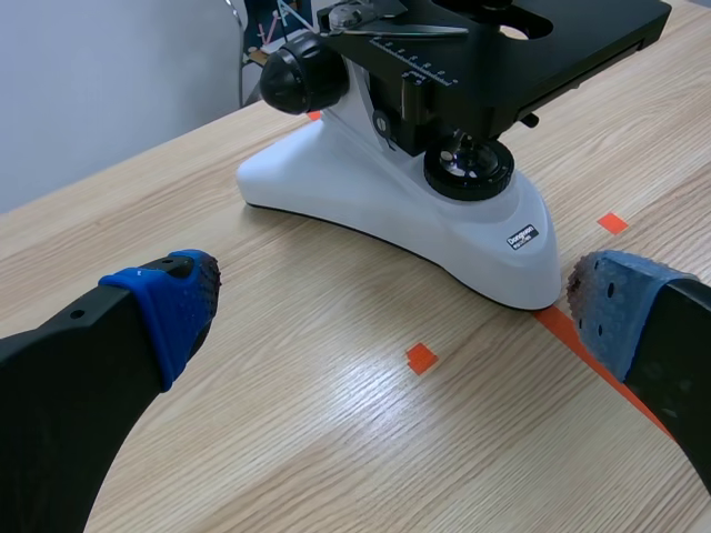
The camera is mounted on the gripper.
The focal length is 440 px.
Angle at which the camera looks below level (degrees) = 52
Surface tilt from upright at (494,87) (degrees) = 88
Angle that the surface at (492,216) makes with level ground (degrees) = 33
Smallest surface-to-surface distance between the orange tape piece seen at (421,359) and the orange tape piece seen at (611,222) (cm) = 20
